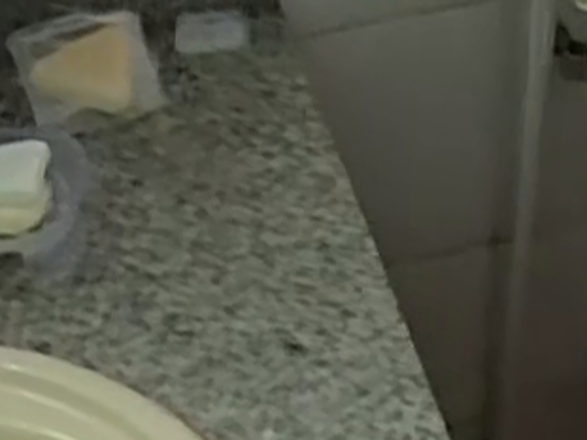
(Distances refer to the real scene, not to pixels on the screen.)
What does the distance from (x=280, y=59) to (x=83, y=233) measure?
20.6cm

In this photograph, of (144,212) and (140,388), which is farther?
(144,212)

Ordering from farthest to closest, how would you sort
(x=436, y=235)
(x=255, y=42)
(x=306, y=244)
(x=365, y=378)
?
(x=436, y=235), (x=255, y=42), (x=306, y=244), (x=365, y=378)

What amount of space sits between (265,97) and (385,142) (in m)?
0.23

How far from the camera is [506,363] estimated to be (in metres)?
1.33

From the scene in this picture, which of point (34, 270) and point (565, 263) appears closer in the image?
point (34, 270)

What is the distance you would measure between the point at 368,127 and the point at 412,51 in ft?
0.34

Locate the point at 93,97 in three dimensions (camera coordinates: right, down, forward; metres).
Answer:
(-0.140, -0.086, 0.856)

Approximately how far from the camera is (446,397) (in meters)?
1.34

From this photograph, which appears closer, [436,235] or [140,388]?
[140,388]

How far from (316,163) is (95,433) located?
0.23 meters

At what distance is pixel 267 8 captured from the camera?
2.930ft

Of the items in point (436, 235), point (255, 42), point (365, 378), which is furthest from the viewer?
point (436, 235)

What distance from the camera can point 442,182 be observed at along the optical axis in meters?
1.11

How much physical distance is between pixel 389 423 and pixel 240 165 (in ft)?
0.72

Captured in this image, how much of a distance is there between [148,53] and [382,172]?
29.9cm

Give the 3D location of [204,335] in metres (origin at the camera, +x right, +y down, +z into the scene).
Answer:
(-0.052, 0.068, 0.727)

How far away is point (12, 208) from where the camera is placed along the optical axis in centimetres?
74.8

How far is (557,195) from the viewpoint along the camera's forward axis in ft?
3.80

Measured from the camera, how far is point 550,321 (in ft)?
4.26

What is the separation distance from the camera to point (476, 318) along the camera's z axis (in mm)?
1274

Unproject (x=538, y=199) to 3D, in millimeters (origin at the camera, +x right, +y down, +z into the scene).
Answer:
(231, -20, 1157)

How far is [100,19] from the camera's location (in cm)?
86.9
